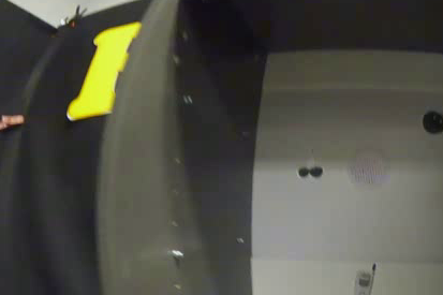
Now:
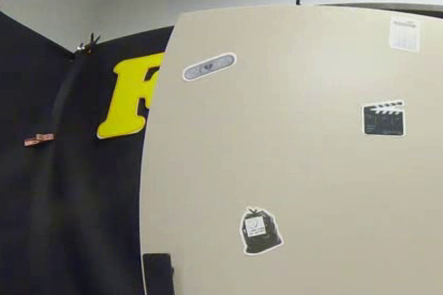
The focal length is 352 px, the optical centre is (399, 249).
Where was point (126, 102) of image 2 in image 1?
[102, 77]
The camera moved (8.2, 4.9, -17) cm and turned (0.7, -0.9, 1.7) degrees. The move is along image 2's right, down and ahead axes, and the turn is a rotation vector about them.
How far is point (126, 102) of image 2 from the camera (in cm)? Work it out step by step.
Match in image 1: (102, 77)
Lens distortion: too large to triangulate
Estimated depth ≈ 62.1 cm
